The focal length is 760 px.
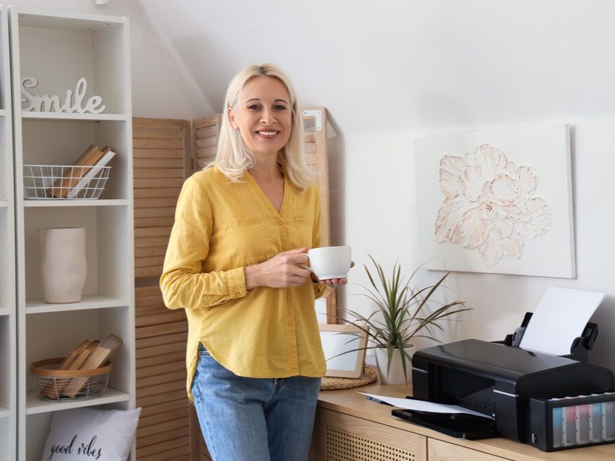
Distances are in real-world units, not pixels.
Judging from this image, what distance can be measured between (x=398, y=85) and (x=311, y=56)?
0.41m

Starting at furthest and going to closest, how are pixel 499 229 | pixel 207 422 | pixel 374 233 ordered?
1. pixel 374 233
2. pixel 499 229
3. pixel 207 422

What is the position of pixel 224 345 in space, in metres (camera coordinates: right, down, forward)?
(-0.22, 0.31, 2.05)

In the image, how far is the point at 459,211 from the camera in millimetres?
2588

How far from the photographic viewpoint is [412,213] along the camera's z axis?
2.78 m

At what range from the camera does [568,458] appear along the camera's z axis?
183 cm

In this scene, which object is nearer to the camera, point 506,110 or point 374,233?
point 506,110

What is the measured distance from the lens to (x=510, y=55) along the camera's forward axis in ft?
7.36

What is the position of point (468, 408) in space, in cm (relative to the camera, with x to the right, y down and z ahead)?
(45, 50, 213)

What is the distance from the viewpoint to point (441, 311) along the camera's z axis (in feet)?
8.52

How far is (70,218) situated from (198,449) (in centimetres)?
122

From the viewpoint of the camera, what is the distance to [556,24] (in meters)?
2.07

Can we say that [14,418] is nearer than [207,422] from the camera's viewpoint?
No

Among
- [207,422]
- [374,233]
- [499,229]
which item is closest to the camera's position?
[207,422]

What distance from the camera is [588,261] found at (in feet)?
7.40

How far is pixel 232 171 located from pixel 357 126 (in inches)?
39.4

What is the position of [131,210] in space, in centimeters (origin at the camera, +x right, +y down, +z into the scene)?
(-64, -7, 278)

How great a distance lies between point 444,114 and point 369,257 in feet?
2.10

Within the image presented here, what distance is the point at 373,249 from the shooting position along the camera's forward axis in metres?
2.94

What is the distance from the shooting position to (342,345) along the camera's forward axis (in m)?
2.74

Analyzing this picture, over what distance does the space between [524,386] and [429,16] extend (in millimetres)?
1147

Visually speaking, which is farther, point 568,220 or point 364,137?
point 364,137

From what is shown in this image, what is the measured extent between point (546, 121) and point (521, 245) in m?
0.39
